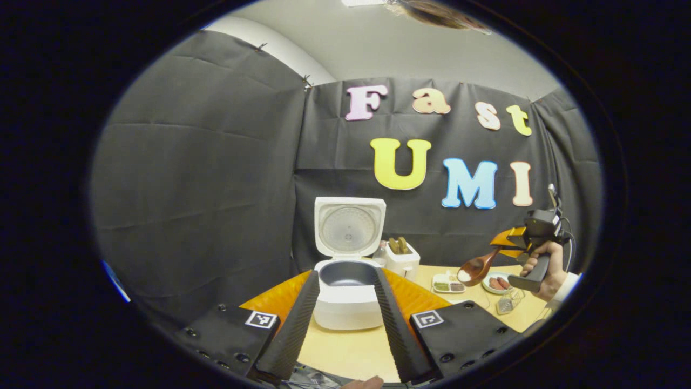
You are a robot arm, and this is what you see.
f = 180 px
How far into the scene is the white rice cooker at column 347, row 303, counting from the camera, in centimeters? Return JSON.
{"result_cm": 34.0}

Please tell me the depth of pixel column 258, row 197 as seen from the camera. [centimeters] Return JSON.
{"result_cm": 87.2}

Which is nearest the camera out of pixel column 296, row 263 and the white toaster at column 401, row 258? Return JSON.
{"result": "white toaster at column 401, row 258"}

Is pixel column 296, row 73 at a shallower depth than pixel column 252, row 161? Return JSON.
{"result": false}

